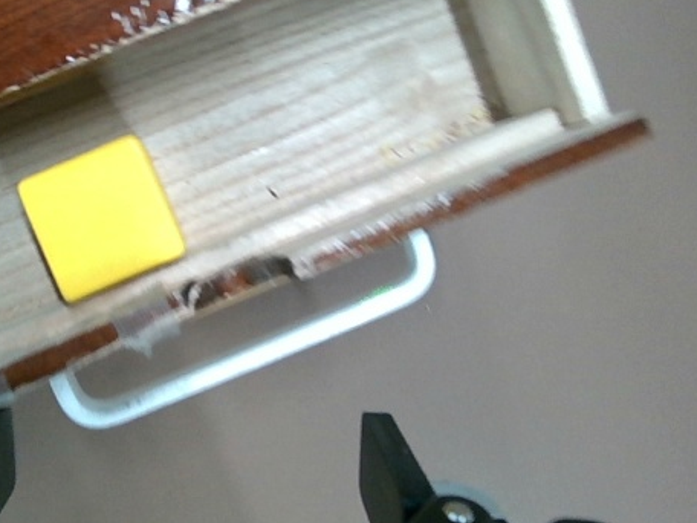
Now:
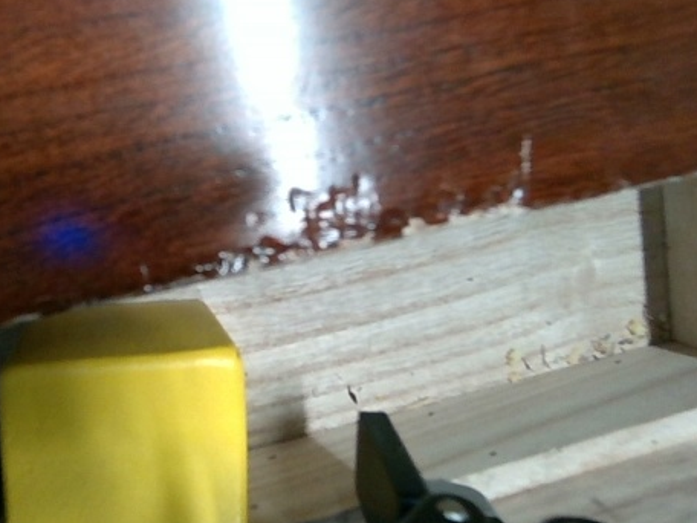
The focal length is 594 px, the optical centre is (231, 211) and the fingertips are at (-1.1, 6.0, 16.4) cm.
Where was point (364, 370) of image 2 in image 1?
[276, 174]
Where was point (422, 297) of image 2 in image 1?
[306, 119]
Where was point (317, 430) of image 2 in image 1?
[252, 219]
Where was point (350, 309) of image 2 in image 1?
[257, 136]
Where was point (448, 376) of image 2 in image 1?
[338, 170]
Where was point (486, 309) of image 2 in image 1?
[355, 119]
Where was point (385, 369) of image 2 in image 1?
[291, 171]
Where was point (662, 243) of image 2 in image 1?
[481, 50]
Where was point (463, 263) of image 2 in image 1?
[330, 91]
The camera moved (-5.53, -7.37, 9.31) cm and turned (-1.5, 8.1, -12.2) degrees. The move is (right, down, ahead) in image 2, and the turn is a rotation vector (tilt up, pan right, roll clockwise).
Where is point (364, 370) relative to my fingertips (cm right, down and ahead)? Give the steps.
In image 1: (276, 174)
Lens distortion: small
Corrected for the turn = (276, 174) rotated by (1.5, -8.1, 12.2) degrees = (201, 160)
Shift in y = 160 - 370 = -210 px
Pixels from centre = 160 - 211 = -51 px
Depth = (focal length × move down - pixels from centre × move ahead) / shift = (594 × (-7.37) - (-51) × 9.31) / (-210) = (-4377.78 - (-474.81)) / (-210) = -3902.97 / (-210) = 18.6 cm
Right of the camera = (x - centre x) × depth / focal length = (364 - 231) × 18.6 / 594 = 4.2 cm
Down from the camera = (y - centre y) × depth / focal length = (370 - 211) × 18.6 / 594 = 5.0 cm
From the fingertips = (right, down, depth) - fingertips = (4.2, 5.0, 18.6) - (-1.1, 6.0, 16.4) = (5.3, -1.0, 2.2) cm
If I closed now, would that point be between the fingertips? no
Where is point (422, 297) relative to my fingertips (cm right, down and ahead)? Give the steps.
In image 1: (306, 119)
Lens distortion: small
Corrected for the turn = (306, 119) rotated by (1.5, -8.1, 12.2) degrees = (242, 113)
Shift in y = 113 - 297 = -184 px
Pixels from centre = 113 - 211 = -98 px
Depth = (focal length × move down - pixels from centre × move ahead) / shift = (594 × (-7.37) - (-98) × 9.31) / (-184) = (-4377.78 - (-912.38)) / (-184) = -3465.4 / (-184) = 18.8 cm
Right of the camera = (x - centre x) × depth / focal length = (422 - 231) × 18.8 / 594 = 6.0 cm
Down from the camera = (y - centre y) × depth / focal length = (297 - 211) × 18.8 / 594 = 2.7 cm
From the fingertips = (right, down, depth) - fingertips = (6.0, 2.7, 18.8) - (-1.1, 6.0, 16.4) = (7.1, -3.3, 2.4) cm
If I closed now, would that point be between the fingertips? no
